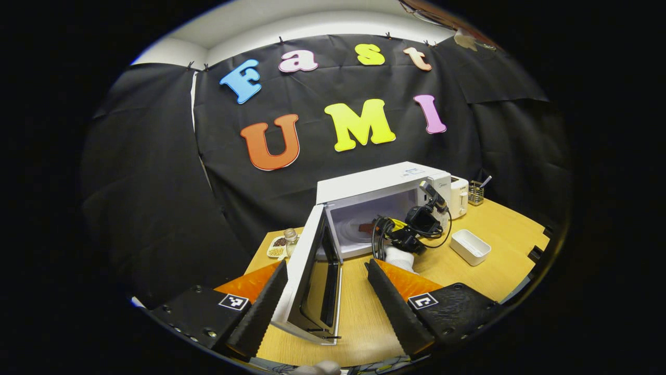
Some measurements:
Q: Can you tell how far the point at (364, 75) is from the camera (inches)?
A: 28.6 inches from the camera.
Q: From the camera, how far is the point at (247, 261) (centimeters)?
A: Its depth is about 80.6 centimeters.
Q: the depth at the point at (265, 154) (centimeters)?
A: Around 76.5 centimeters.
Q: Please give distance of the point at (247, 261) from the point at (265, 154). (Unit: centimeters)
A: I get 69.4 centimeters.
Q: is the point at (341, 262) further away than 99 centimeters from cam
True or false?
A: false
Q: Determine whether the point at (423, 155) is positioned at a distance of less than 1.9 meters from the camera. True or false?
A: true
